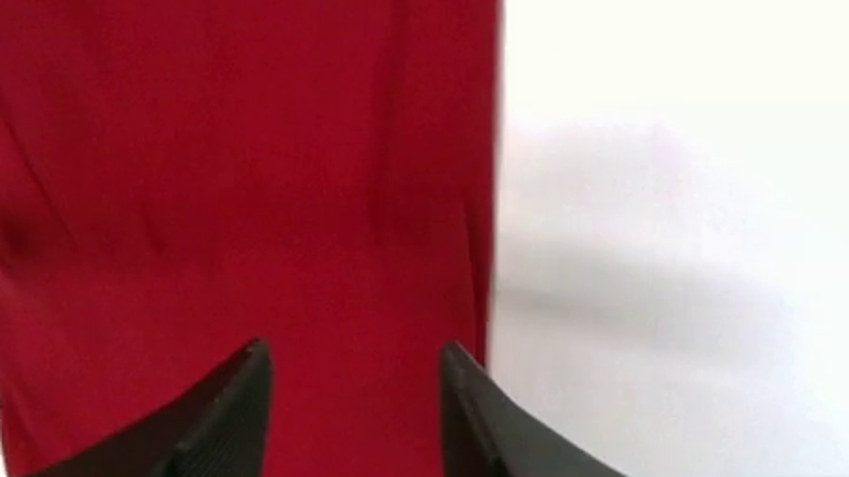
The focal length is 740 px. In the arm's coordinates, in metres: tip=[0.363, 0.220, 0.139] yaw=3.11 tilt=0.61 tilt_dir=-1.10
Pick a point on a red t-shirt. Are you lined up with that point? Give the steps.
Red t-shirt: at (202, 32)
Spot straight below the gripper: (485, 203)
Offset right in the picture ≈ -0.106 m
Offset up in the picture ≈ 0.057 m
Picture right, in the arm's axes = (cos(yaw), sin(yaw)) = (cos(3.11), sin(3.11)) = (-1.000, 0.032)
Picture up, in the arm's axes = (-sin(yaw), cos(yaw)) = (-0.032, -1.000)
Move = offset right × picture right + offset up × picture up = -0.106 × (-1.000, 0.032) + 0.057 × (-0.032, -1.000) = (0.104, -0.060) m
Target = tip + move = (0.363, 0.220) + (0.104, -0.060) = (0.467, 0.160) m
Length of the move = √(0.104² + (-0.060)²) = 0.120 m
Lined up (within 0.02 m)? 0.120 ≥ 0.02, so no
